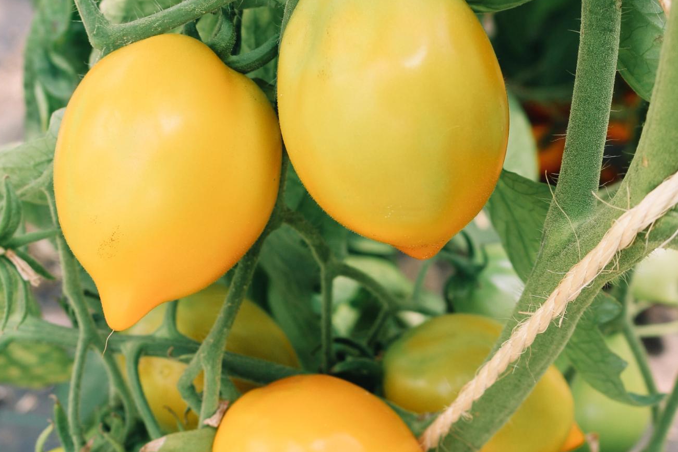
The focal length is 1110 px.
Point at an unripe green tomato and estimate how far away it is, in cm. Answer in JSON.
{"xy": [444, 379], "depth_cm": 34.9}
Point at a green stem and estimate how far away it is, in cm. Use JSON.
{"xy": [147, 412], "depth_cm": 33.1}
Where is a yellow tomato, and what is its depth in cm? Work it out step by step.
Location: (164, 173)
Edge pixels: (125, 328), (192, 39)
Apparent size = √((192 - 125)² + (328 - 39)²) = 297 px
Actual size ≈ 6.9 cm
Distance = focal length × actual size / apparent size = 1110 × 6.9 / 297 = 25.8 cm
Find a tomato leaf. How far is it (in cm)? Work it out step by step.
Location: (601, 354)
Edge pixels: (585, 311), (623, 403)
Apparent size = √((623 - 585)² + (403 - 311)²) = 100 px
Actual size ≈ 2.9 cm
Distance = focal length × actual size / apparent size = 1110 × 2.9 / 100 = 32.2 cm
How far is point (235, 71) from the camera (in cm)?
27.3
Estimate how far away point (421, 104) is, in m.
0.246
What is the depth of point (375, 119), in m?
0.246
